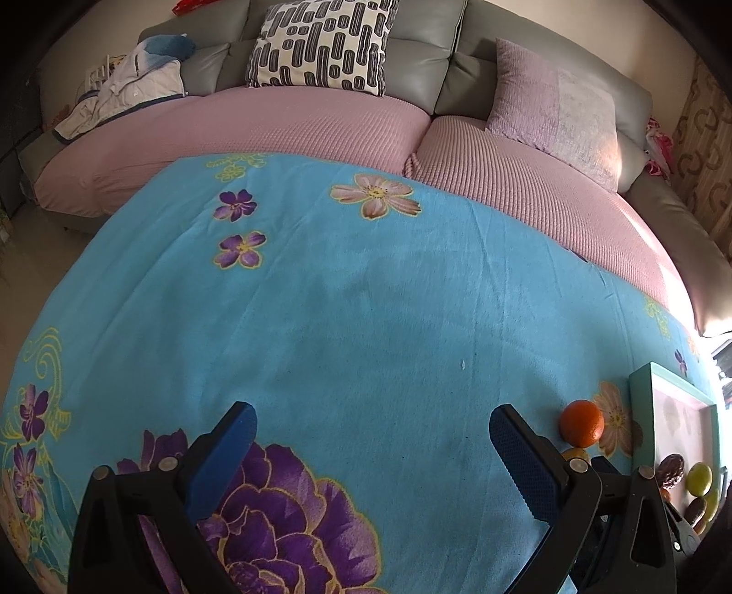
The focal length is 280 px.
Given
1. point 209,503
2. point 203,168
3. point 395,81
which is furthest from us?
point 395,81

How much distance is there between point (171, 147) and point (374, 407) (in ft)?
1.797

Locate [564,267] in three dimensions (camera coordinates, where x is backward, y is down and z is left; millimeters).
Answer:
(-251, -60, -212)

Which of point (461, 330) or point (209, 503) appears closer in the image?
point (209, 503)

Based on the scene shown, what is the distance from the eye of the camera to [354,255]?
8.22 inches

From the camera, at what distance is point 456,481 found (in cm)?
13.4

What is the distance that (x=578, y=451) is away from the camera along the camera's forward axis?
135mm

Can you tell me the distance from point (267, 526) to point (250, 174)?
0.305 metres

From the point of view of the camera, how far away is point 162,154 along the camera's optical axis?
336mm

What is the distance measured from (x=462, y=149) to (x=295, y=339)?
434mm

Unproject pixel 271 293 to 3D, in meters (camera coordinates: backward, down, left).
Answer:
(-0.180, -0.019, 0.067)

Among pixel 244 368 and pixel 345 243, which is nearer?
pixel 244 368

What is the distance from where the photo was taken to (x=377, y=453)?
13.8 centimetres

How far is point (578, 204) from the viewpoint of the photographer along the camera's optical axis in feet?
1.158

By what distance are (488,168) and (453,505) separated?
1.429 feet

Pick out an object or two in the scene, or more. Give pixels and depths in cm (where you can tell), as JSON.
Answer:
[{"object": "tangerine", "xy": [582, 423], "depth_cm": 13.7}, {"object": "pink-covered sofa", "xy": [320, 133], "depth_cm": 35.4}, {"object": "patterned cushion", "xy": [320, 46]}]

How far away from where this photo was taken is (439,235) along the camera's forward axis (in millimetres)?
238

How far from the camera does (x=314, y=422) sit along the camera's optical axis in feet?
0.465
